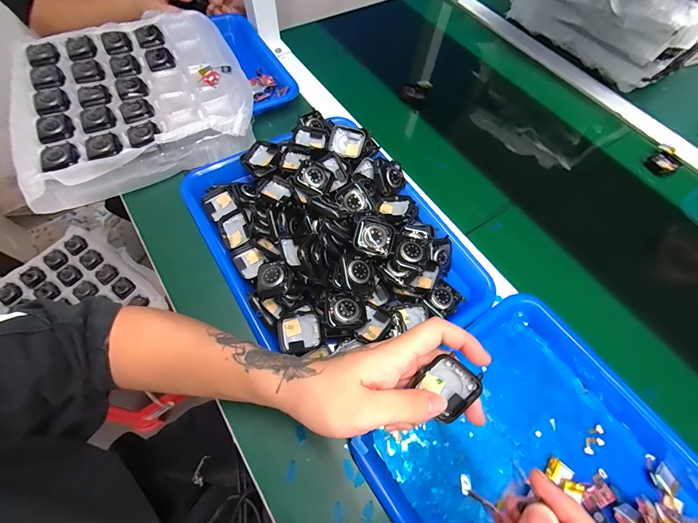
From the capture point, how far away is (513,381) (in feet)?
1.069

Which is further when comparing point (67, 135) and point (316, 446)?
point (67, 135)

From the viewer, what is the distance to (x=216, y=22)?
53.5 cm

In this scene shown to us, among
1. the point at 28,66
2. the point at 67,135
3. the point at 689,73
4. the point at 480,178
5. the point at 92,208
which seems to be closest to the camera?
the point at 67,135

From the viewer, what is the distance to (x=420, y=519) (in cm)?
27.3

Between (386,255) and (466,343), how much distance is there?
135mm

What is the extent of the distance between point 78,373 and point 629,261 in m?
1.210

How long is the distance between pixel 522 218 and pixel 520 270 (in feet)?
0.586

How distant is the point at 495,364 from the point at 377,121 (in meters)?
0.716

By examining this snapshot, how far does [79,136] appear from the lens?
1.304ft

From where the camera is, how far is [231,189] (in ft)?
1.249

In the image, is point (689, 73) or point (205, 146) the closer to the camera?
point (205, 146)

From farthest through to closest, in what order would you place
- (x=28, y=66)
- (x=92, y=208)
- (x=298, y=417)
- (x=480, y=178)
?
(x=92, y=208) → (x=480, y=178) → (x=28, y=66) → (x=298, y=417)

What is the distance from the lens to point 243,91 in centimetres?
43.0

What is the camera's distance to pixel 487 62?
2.270 feet

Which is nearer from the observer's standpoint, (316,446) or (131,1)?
(316,446)

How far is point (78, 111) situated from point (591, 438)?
2.314 feet

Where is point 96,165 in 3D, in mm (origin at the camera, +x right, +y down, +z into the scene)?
(-298, -113, 372)

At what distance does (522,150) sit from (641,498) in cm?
65.4

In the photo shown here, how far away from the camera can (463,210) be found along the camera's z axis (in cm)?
108.9

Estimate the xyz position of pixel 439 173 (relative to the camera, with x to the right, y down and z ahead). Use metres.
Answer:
(0.289, -0.282, 1.009)

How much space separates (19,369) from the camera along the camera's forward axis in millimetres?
231

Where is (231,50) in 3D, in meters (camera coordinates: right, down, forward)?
(-0.211, -0.381, 0.569)
